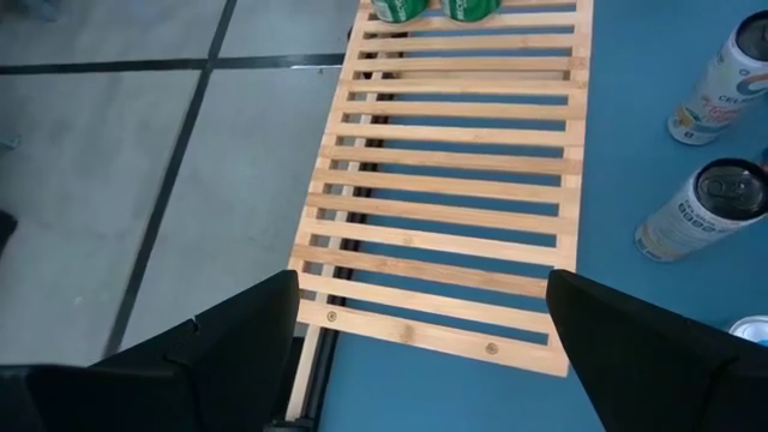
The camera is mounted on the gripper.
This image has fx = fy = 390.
Once the photo is flipped top to bottom, which side of the frame holds the black lid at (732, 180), right or left?
Answer: right
Taking min over x of the image's centre point and the black lid, which would be picked, the object or the centre?
Answer: the centre
